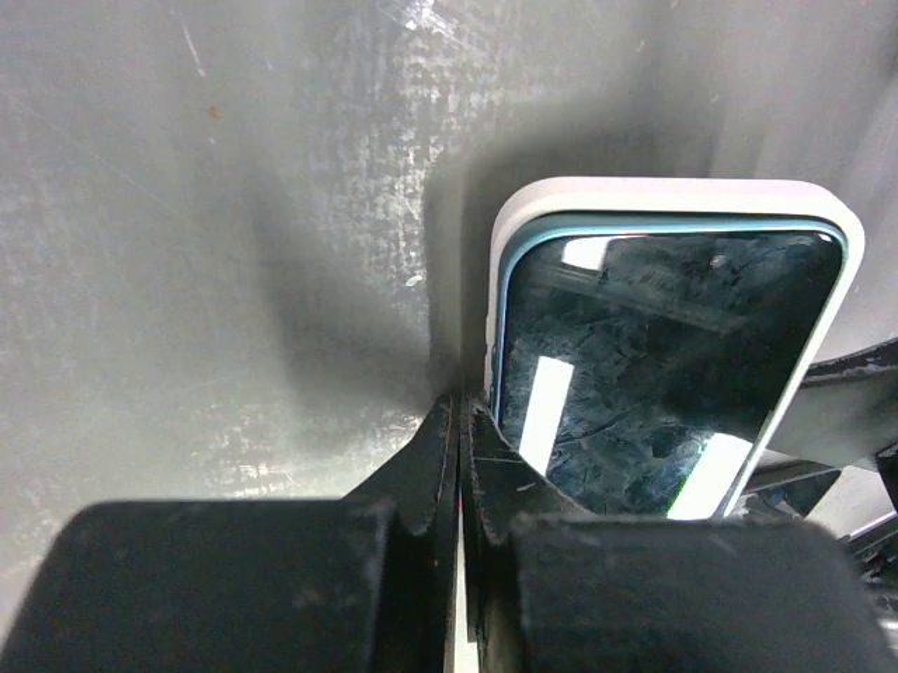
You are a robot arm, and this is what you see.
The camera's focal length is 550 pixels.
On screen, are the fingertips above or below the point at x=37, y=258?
below
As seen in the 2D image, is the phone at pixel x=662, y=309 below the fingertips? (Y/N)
N
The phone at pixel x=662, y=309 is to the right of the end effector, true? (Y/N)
Y
